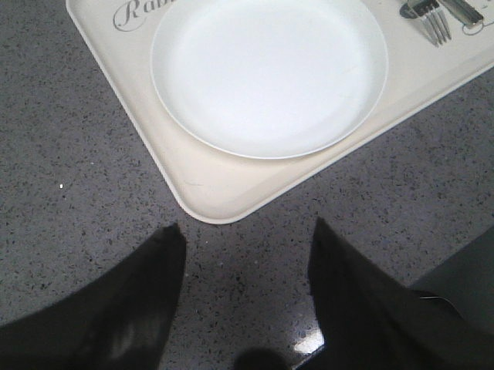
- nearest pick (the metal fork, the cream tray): cream tray
